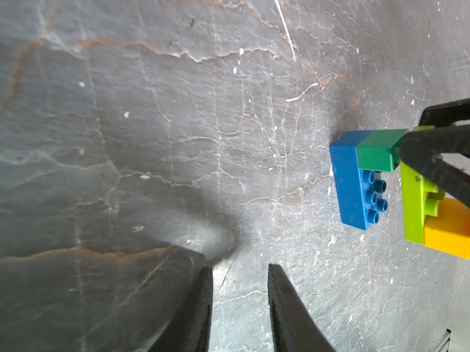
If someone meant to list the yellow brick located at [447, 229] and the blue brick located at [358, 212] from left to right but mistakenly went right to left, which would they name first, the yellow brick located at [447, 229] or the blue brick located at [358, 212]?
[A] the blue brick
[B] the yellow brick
B
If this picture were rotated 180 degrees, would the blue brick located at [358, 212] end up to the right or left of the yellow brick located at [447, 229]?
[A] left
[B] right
B
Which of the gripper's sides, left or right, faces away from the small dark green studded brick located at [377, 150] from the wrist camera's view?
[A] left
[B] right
A
